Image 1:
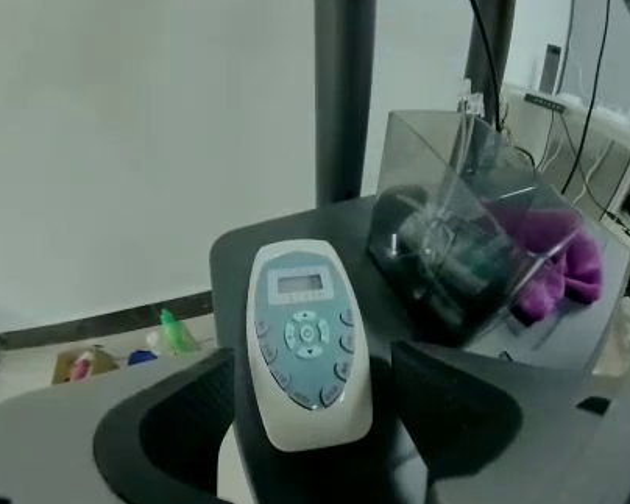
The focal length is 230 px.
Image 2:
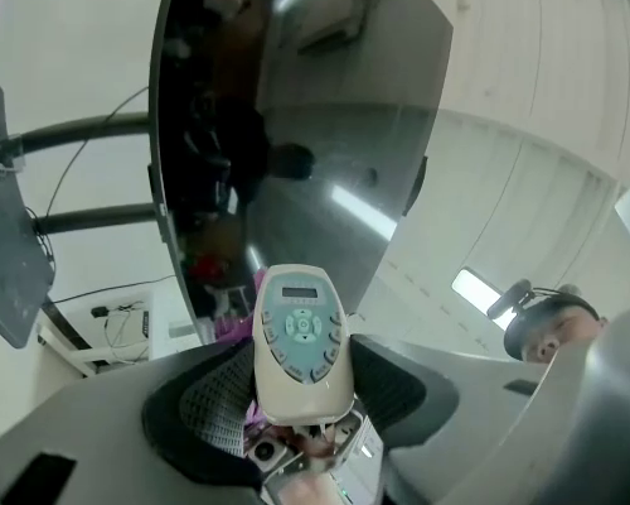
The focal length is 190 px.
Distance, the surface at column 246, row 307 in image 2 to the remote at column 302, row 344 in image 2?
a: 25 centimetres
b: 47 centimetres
b

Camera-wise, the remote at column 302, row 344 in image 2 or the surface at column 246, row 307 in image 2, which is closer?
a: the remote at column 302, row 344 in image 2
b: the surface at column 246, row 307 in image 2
a

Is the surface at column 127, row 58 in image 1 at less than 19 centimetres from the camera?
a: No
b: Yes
a

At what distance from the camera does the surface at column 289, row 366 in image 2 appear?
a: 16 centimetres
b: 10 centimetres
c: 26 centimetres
b

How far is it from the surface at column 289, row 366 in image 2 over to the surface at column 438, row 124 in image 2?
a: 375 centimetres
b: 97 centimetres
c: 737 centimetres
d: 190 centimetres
d

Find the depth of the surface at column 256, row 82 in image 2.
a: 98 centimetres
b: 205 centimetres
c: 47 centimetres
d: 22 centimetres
d

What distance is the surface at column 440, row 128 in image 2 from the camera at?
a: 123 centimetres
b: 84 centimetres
a

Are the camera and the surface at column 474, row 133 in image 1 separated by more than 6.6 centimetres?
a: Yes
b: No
a

